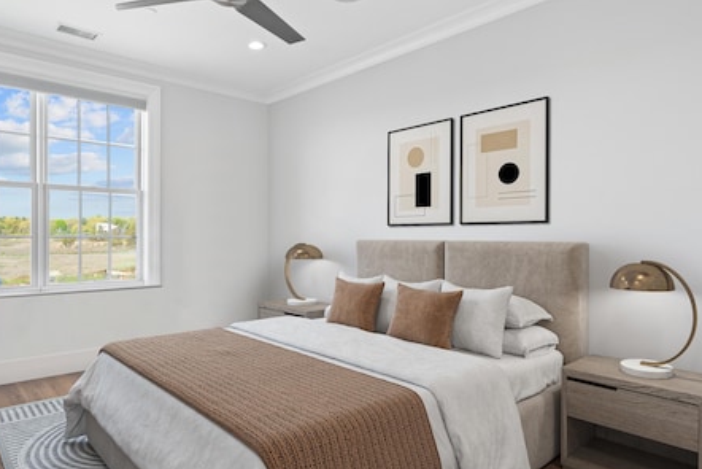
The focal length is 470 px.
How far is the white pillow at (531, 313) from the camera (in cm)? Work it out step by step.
Edges: (506, 318), (552, 318)
Actual size ≈ 27.5 cm
Size in pixels = 552 − 506 = 46 px
Distance = focal length × actual size ÷ size in pixels = 470 × 27.5 ÷ 46 = 281.0 cm
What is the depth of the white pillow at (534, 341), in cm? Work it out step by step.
Edges: (502, 345), (559, 338)
Actual size ≈ 32.6 cm
Size in pixels = √((559 − 502)² + (345 − 338)²) = 57 px
Distance = focal length × actual size ÷ size in pixels = 470 × 32.6 ÷ 57 = 268.8 cm
